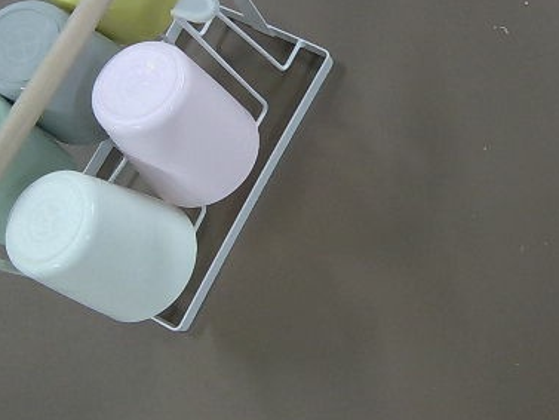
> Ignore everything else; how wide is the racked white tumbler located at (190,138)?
~2.5 inches.
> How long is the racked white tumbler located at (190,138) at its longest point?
~3.9 inches.
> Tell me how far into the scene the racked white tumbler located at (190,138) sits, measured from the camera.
~14.6 inches.
